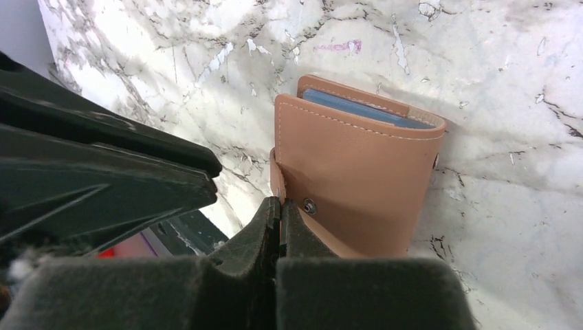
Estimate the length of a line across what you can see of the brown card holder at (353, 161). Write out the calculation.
Physical size ≈ 7.1 cm
Edges: (274, 148), (424, 197)
Size in the image = √((424 - 274)² + (197 - 148)²) = 158 px
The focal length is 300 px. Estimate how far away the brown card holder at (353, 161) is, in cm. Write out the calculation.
Distance = focal length × physical size / size in the image = 300 × 7.1 / 158 = 13.5 cm
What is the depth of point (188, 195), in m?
0.109
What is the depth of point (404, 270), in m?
0.032
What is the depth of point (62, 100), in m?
0.103
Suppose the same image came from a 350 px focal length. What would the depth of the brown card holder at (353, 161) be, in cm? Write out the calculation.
Distance = focal length × physical size / size in the image = 350 × 7.1 / 158 = 15.7 cm
